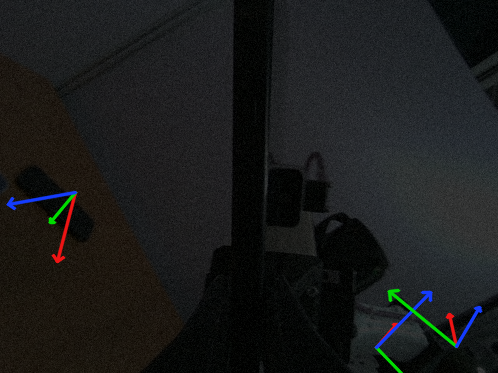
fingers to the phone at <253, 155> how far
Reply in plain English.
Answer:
Straight-line range from the fingertips to the phone at <253, 155>: 1.9 inches.
